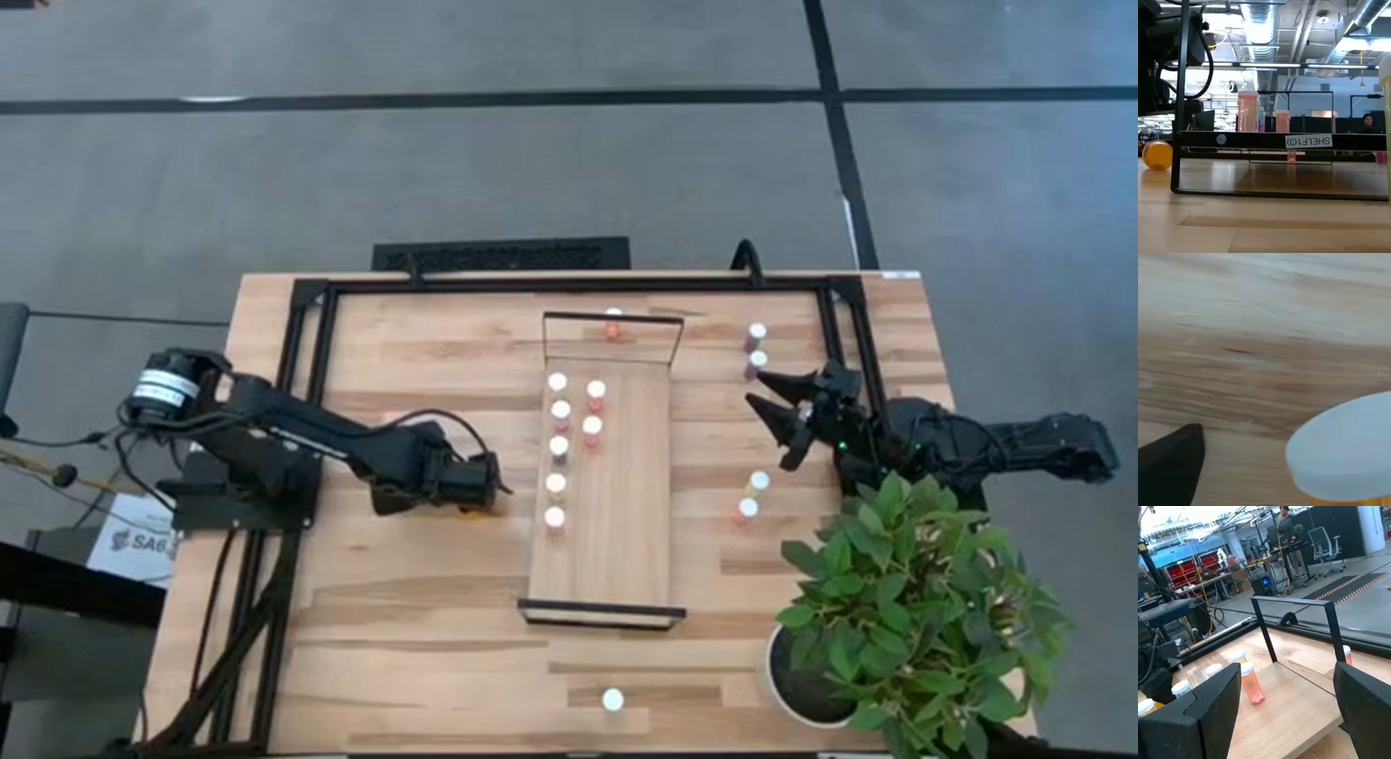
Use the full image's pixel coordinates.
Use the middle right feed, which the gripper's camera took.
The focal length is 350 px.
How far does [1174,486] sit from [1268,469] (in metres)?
0.033

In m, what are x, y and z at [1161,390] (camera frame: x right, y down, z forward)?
(-0.031, 0.003, 0.107)

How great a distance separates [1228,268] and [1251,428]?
4.9cm

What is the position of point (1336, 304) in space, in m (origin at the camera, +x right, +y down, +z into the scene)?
(0.023, -0.023, 0.105)

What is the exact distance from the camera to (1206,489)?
4.43 inches

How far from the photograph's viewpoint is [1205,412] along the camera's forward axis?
0.109 metres

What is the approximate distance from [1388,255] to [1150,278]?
0.235 feet

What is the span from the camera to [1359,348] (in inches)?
4.23

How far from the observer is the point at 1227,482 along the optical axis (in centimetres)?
11.2

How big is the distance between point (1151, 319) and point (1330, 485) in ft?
0.227

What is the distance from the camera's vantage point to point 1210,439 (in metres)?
0.110

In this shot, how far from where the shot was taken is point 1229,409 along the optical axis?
10.9 cm

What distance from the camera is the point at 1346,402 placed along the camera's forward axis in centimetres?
11.0

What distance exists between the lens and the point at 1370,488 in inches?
3.36
